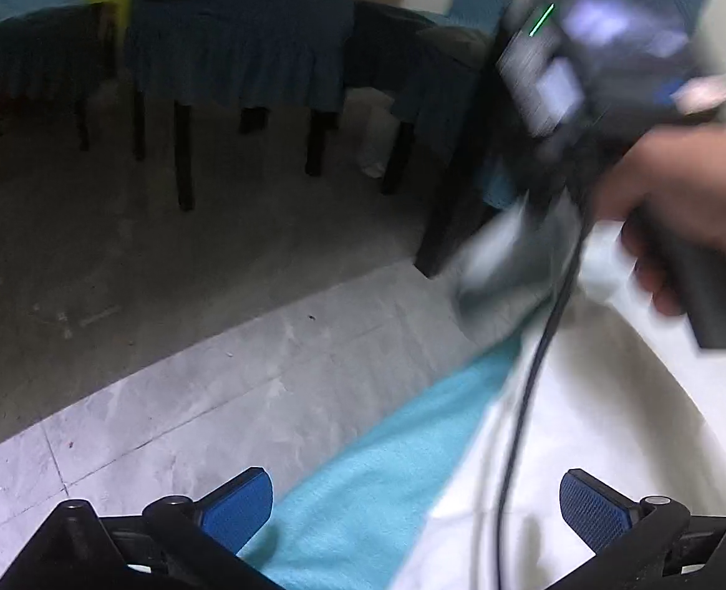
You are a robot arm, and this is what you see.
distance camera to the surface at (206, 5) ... 675 mm
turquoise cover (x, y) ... (375, 481)
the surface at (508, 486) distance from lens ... 199 mm
